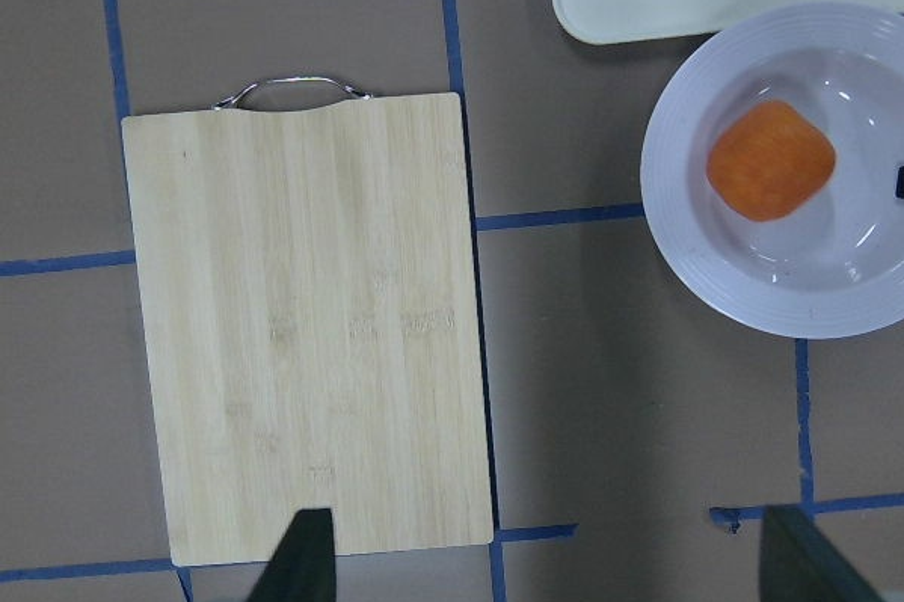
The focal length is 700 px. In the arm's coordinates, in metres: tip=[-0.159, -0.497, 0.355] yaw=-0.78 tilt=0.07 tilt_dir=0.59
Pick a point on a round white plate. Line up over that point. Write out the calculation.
Round white plate: at (842, 267)
Where the gripper would land: (501, 330)
Gap right in the image ≈ 0.251 m
Gap up in the image ≈ 0.042 m
Image right, in the arm's axes = (cos(yaw), sin(yaw)) = (cos(-0.78), sin(-0.78)) = (0.711, -0.703)
Image up, in the arm's axes = (-sin(yaw), cos(yaw)) = (0.703, 0.711)
Move = gap right × image right + gap up × image up = 0.251 × (0.711, -0.703) + 0.042 × (0.703, 0.711) = (0.208, -0.147) m
Goal = tip + move = (-0.159, -0.497) + (0.208, -0.147) = (0.049, -0.644) m
Length of the move = √(0.208² + (-0.147)²) = 0.255 m
Already lined up (within 0.02 m)? 0.255 ≥ 0.02, so no
